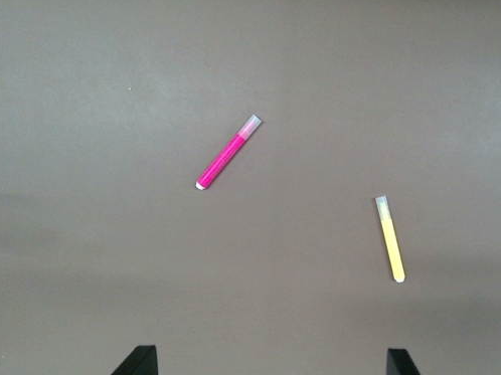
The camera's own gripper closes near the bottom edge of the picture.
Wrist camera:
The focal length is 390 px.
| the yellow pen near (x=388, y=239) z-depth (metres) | 0.579 |
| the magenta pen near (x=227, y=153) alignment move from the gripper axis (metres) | left 0.092, then up 0.103 |
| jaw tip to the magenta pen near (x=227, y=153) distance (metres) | 0.434 |
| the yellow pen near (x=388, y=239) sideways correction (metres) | right 0.143 |
